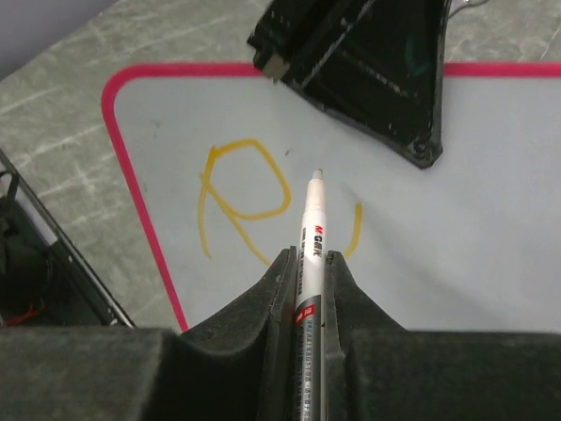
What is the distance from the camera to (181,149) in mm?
211

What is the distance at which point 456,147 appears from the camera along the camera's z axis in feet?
0.624

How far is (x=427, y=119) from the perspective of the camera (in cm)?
17.4

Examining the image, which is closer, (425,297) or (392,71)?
(392,71)

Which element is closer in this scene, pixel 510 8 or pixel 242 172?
pixel 242 172

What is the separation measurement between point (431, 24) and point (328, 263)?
9.8 centimetres

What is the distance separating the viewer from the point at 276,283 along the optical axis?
10.7 centimetres

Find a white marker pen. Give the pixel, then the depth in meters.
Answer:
[312, 224], 0.152 meters

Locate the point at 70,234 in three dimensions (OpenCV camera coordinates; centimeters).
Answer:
(-22.6, 2.5, 47.0)

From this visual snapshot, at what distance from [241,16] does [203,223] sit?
0.399 metres

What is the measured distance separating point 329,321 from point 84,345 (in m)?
0.053

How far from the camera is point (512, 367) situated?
30 mm

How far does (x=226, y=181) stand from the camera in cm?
22.0

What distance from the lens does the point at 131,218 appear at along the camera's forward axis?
0.465 m

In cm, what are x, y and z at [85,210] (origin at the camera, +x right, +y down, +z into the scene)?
(-21.3, 0.0, 47.7)

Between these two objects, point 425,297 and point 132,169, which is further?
point 425,297

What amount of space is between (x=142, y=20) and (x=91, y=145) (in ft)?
0.618

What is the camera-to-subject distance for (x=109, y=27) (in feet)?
1.849
